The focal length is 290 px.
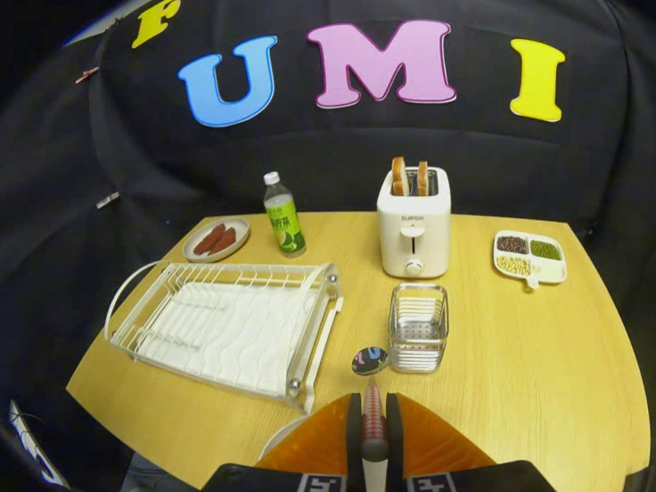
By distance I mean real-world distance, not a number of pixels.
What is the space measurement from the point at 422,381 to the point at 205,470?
1.138 ft

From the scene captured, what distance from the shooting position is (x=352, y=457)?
7.2cm

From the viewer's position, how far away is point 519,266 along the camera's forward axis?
463mm

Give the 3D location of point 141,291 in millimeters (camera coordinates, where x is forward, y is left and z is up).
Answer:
(658, 507, -116)

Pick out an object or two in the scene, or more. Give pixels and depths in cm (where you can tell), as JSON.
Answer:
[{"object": "wooden worktop", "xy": [540, 377], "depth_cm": 27.8}, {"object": "wire basket", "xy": [417, 327]}, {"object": "white dish rack", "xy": [229, 328], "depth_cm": 47.6}, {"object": "green bottle", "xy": [283, 215], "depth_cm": 58.5}, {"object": "white toaster", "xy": [414, 221], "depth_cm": 44.3}, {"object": "spoon", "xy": [370, 366]}]

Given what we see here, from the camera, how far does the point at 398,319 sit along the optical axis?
1.313 feet

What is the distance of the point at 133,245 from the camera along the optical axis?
953mm

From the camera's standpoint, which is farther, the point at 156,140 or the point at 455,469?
the point at 156,140

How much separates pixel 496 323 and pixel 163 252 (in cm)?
114.6

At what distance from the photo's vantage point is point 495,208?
0.742 metres

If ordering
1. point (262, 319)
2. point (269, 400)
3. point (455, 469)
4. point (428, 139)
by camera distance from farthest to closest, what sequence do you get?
point (428, 139) → point (262, 319) → point (269, 400) → point (455, 469)

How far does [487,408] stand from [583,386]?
156mm

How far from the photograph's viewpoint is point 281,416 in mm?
320

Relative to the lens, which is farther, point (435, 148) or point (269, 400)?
point (435, 148)

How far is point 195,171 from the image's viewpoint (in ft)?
2.876

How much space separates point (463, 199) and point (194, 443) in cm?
87.9

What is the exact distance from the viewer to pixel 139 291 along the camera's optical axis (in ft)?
2.169

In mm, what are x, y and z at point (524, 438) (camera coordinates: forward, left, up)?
(212, -224, -258)
